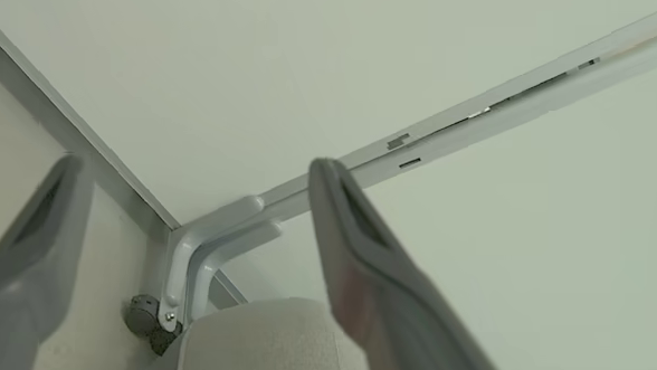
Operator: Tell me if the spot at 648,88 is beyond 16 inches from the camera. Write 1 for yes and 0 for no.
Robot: 1
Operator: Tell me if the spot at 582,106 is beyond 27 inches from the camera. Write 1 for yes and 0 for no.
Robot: 1
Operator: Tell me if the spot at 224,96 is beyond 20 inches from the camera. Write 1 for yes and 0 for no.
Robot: 1
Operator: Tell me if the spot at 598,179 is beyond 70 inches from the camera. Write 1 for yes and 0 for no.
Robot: 0
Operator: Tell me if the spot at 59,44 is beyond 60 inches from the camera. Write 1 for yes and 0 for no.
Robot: 0
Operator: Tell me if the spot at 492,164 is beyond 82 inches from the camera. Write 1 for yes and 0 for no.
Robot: 0
